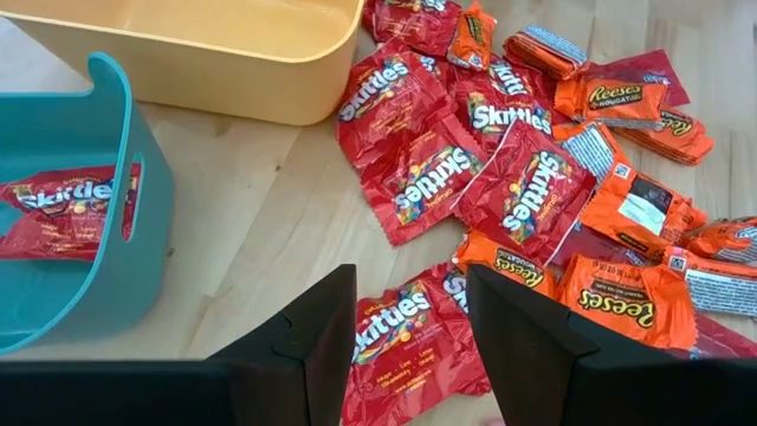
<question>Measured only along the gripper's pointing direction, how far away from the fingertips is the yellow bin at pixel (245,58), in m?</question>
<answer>About 0.113 m.</answer>
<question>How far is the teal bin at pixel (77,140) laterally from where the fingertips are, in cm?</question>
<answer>Approximately 20.2 cm left.</answer>
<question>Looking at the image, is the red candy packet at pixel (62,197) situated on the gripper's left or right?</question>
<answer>That's left.</answer>
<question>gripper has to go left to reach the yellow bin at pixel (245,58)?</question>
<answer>Yes.</answer>
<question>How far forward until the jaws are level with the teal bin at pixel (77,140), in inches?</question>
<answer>5.7 in.</answer>
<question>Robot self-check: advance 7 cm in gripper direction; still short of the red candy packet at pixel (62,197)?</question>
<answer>Yes.</answer>
